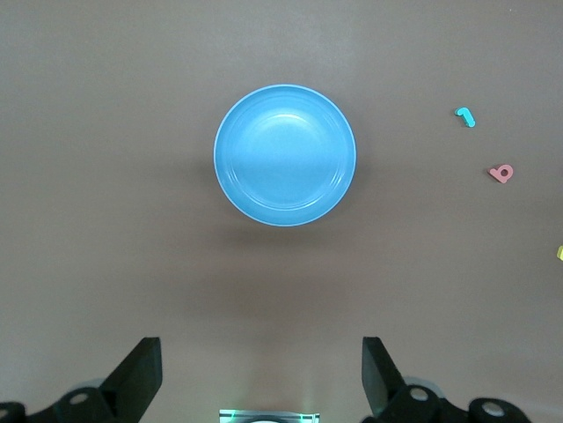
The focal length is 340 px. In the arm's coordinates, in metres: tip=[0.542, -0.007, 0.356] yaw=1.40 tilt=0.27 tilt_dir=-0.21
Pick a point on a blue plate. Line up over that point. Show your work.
Blue plate: at (284, 156)
Where the gripper would land: (279, 172)
Offset right in the picture ~ 0.008 m
Offset up in the picture ~ 0.023 m
Picture right, in the arm's axes = (cos(yaw), sin(yaw)) = (cos(1.40), sin(1.40)) = (0.170, 0.985)
Picture up, in the arm's axes = (-sin(yaw), cos(yaw)) = (-0.985, 0.170)
Move = offset right * picture right + offset up * picture up = 0.008 * (0.170, 0.985) + 0.023 * (-0.985, 0.170) = (-0.021, 0.012) m
New position = tip + move = (0.542, -0.007) + (-0.021, 0.012) = (0.521, 0.005) m
Distance to move = sqrt((-0.021)**2 + 0.012**2) = 0.024 m
Lined up already (within 0.02 m)? 0.024 >= 0.02, so no
